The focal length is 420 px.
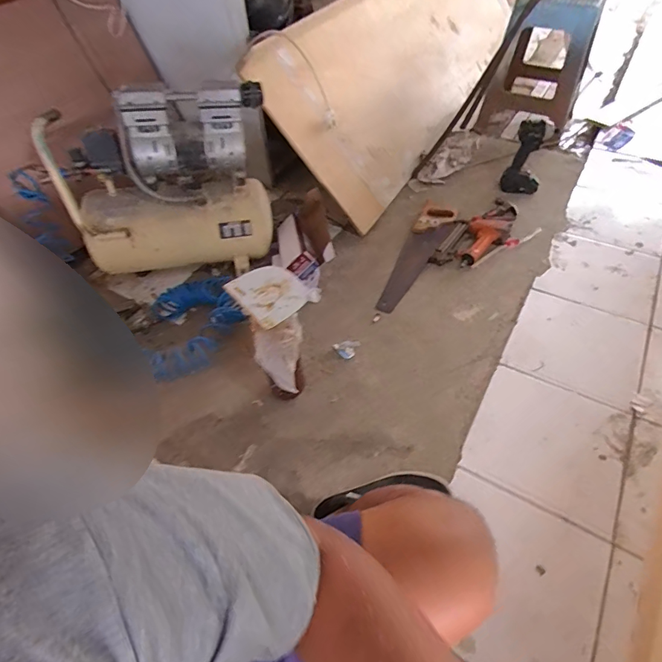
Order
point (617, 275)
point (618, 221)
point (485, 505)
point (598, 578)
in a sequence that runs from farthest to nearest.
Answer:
point (618, 221)
point (617, 275)
point (485, 505)
point (598, 578)

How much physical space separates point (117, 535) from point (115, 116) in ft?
4.36

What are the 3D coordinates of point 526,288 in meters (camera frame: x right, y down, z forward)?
(0.561, -0.122, 1.197)

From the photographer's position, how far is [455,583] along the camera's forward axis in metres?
0.35

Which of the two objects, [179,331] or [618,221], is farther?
[618,221]

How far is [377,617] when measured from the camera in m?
0.26

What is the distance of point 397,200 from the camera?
1532 mm

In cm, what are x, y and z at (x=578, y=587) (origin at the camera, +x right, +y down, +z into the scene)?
(41.5, 43.0, 69.9)

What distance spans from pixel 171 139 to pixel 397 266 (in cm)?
70.0

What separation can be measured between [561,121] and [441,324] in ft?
3.90

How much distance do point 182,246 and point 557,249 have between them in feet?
3.72

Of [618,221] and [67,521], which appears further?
[618,221]

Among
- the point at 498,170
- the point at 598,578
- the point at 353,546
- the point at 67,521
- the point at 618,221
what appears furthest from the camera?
the point at 498,170

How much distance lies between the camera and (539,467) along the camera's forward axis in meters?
0.85

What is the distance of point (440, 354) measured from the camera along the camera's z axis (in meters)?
1.07

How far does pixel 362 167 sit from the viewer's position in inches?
59.24

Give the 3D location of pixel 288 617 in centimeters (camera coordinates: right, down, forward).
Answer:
(-2.5, 17.0, 24.8)

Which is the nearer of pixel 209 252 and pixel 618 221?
pixel 209 252

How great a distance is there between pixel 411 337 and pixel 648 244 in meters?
0.84

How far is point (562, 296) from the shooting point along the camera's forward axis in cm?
116.9

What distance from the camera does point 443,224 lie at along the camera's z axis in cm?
135.9

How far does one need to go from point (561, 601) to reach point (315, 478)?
18.73 inches

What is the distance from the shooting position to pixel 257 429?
0.96m
